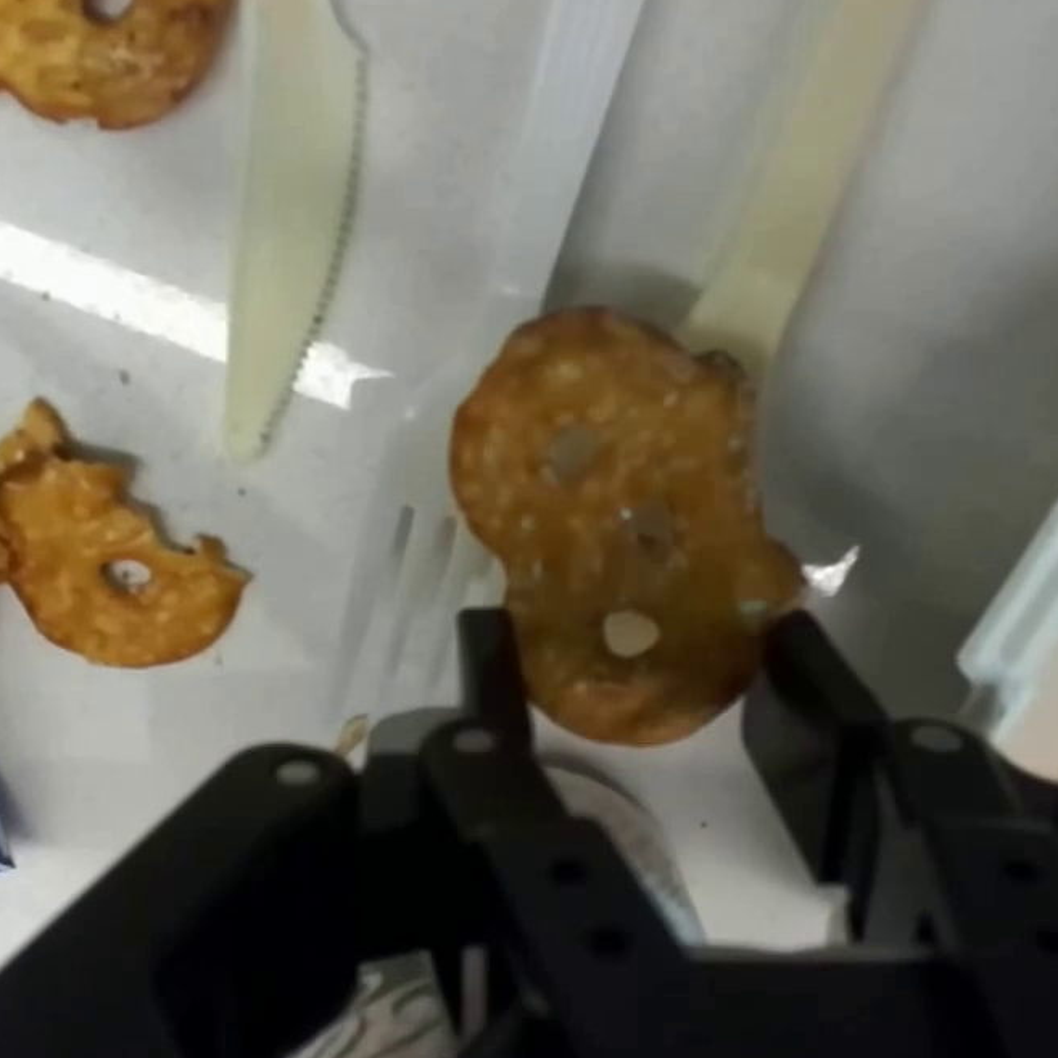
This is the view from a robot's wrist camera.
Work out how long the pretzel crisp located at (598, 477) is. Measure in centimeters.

~6.1 cm

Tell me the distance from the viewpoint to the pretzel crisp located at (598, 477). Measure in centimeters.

~15.7 cm

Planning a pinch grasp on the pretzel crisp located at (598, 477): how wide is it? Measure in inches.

~1.4 in

